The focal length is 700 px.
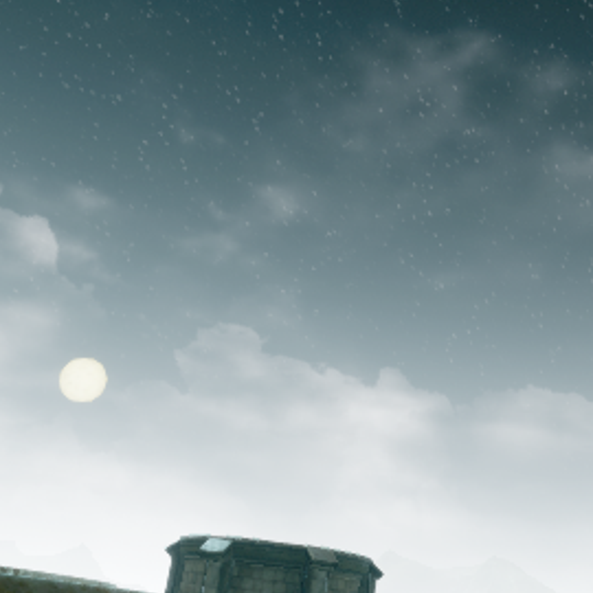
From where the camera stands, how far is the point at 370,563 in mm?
25051

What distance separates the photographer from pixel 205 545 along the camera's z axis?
2330 cm

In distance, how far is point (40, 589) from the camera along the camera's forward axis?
1523 mm

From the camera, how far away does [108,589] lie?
185 centimetres

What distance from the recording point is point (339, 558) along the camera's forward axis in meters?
23.6

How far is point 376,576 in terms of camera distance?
25076mm

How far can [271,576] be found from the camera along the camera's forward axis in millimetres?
23004

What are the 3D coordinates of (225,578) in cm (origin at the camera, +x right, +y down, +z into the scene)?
(-203, 852, 2294)

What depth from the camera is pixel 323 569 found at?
22953mm

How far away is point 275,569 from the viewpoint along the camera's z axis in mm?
23088
